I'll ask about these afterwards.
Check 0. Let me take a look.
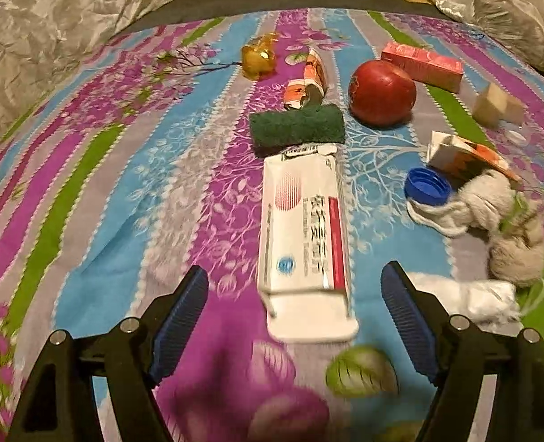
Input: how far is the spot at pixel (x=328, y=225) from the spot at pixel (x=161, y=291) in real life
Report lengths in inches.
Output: 4.9 inches
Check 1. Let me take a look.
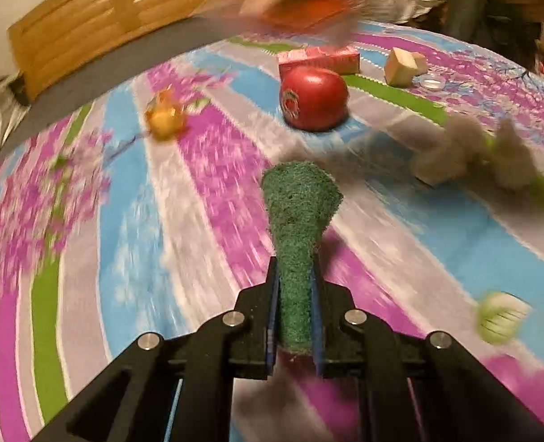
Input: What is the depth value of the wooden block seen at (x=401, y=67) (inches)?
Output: 11.3 inches
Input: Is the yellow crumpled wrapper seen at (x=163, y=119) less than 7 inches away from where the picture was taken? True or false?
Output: False
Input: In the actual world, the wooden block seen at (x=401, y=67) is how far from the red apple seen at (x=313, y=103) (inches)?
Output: 6.0 inches
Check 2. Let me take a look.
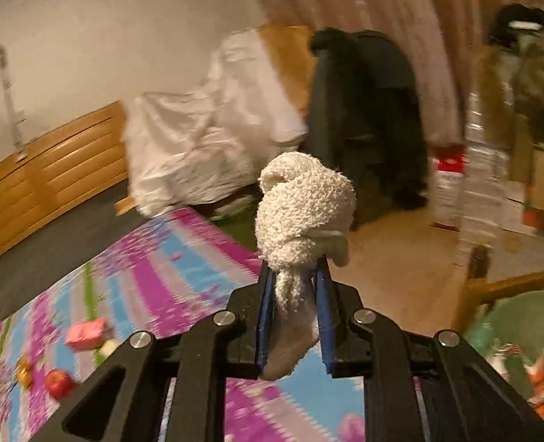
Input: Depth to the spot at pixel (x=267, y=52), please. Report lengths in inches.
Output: 54.9 inches
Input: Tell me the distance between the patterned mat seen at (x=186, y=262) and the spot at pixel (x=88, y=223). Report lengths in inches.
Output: 35.0 inches
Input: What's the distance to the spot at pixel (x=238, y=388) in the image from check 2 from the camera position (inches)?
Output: 13.6 inches
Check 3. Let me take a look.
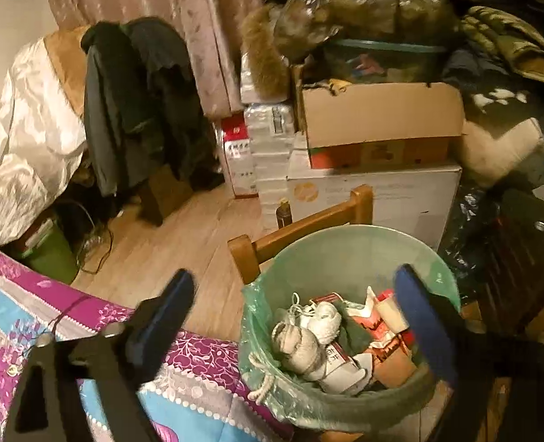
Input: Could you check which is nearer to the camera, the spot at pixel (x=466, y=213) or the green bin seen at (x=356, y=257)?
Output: The green bin seen at (x=356, y=257)
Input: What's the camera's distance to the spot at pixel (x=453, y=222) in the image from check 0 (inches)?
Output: 7.1 inches
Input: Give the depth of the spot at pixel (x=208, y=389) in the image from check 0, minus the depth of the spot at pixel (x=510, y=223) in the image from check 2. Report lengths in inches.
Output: -16.1 inches
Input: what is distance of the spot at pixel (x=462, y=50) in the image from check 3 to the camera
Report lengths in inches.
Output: 17.4 inches
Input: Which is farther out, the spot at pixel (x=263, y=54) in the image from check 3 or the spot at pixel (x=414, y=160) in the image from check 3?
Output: The spot at pixel (x=263, y=54) in the image from check 3
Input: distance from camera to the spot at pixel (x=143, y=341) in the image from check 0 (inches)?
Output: 2.8 inches
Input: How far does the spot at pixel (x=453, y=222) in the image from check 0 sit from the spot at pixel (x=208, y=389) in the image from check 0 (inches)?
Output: 8.2 inches
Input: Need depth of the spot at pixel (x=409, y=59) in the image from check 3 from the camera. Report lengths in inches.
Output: 18.5 inches
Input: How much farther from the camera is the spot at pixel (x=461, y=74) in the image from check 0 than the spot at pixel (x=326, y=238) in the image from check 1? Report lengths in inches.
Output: 3.8 inches
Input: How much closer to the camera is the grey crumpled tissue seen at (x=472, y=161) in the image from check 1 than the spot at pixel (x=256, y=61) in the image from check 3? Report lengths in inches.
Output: 23.4 inches
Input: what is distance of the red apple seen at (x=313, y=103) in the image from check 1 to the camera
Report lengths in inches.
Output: 10.1 inches
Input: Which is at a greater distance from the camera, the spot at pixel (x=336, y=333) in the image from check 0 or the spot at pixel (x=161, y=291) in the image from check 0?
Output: The spot at pixel (x=161, y=291) in the image from check 0
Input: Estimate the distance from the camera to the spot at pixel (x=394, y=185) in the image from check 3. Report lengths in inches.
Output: 26.8 inches
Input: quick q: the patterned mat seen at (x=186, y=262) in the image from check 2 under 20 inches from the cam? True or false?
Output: False
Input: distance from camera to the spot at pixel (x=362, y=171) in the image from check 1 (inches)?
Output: 8.9 inches
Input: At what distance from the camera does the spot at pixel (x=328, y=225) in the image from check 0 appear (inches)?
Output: 6.9 inches
